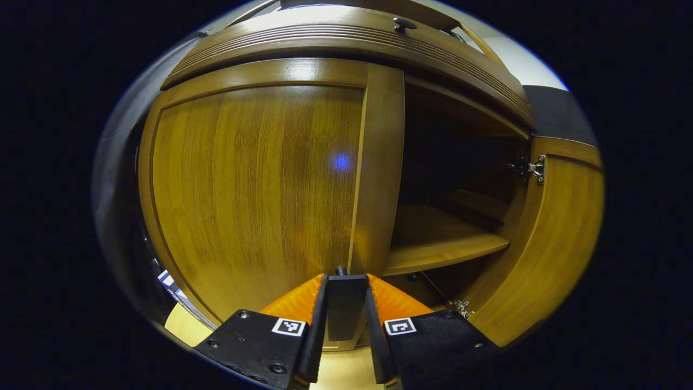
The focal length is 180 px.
how far past the spot at pixel (309, 133) is the spot at pixel (465, 173), depth-wise Answer: 20 centimeters
Which sits in front relative to the camera, the spot at pixel (230, 230) or the spot at pixel (425, 102)? Answer: The spot at pixel (230, 230)
How far off is the spot at pixel (425, 102) from the spot at pixel (266, 175)? Answer: 19 centimeters
Please tell me the depth of the spot at pixel (373, 277) as seen from the camera. Answer: 13 centimeters
At what distance from the camera does the spot at pixel (266, 175) appear? Answer: 12 centimeters
How far from the camera would you say the spot at pixel (362, 104) is? Answer: 11 centimeters
What is the direct line distance between the spot at pixel (373, 277) and the spot at pixel (362, 104)? Answer: 16 centimeters
